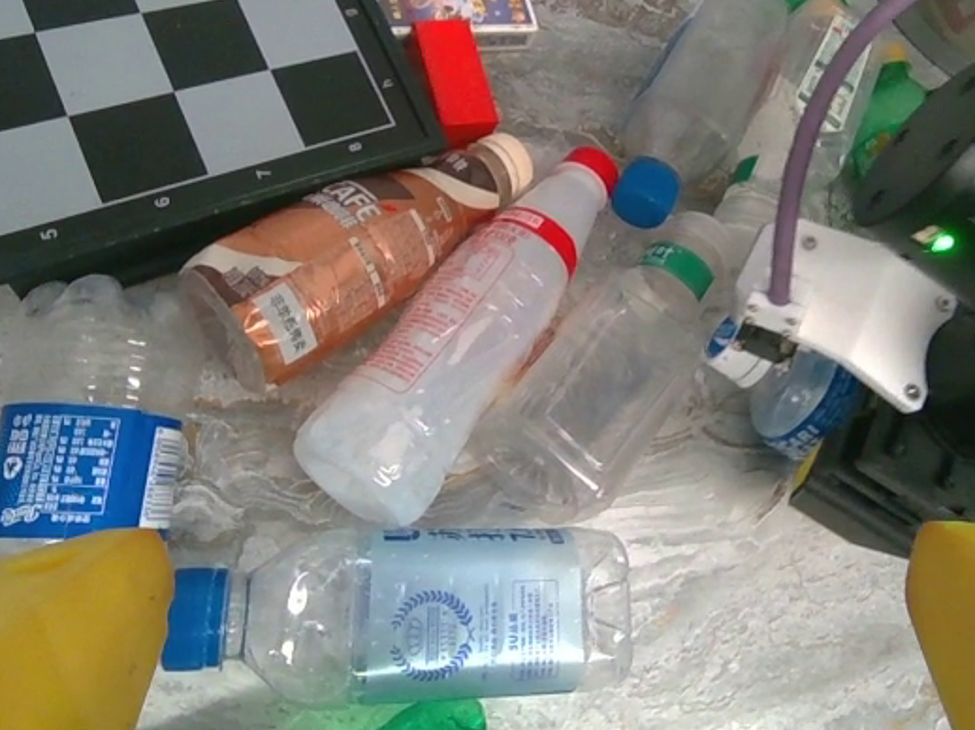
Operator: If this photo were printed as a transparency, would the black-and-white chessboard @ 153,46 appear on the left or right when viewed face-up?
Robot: Left.
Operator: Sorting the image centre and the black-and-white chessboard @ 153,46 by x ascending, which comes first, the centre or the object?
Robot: The object.
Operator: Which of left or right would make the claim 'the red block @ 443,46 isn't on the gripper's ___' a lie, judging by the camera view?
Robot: Left.
